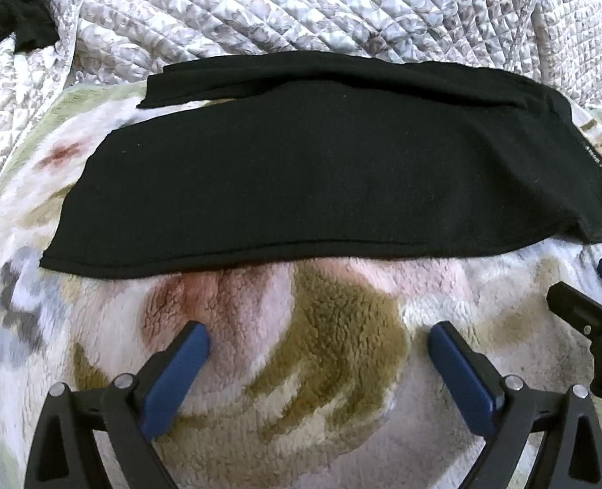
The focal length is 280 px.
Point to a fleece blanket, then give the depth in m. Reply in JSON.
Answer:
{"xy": [335, 339], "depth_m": 0.100}

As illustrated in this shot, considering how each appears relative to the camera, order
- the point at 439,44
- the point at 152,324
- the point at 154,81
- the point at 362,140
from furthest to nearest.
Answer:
the point at 439,44 → the point at 154,81 → the point at 362,140 → the point at 152,324

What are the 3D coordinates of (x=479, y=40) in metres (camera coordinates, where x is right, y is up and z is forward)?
(0.312, 0.367, 0.306)

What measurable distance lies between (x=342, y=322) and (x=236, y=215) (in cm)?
7.5

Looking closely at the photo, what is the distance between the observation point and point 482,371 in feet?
0.214

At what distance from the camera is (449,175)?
0.508 feet

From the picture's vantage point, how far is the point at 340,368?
94 mm

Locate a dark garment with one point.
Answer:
(31,27)

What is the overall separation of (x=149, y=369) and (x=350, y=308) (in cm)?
7.8

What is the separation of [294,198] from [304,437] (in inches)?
4.28

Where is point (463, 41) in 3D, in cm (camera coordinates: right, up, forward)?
(27.5, 35.3, 31.2)

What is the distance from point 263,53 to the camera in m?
0.319

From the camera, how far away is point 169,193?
0.149m

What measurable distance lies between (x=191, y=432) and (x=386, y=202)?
142 millimetres

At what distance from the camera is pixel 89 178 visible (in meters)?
0.162

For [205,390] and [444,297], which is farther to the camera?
[444,297]

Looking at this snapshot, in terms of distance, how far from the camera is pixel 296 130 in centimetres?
17.4

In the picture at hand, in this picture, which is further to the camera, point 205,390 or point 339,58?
point 339,58

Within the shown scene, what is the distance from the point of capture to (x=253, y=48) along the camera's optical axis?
31.0cm
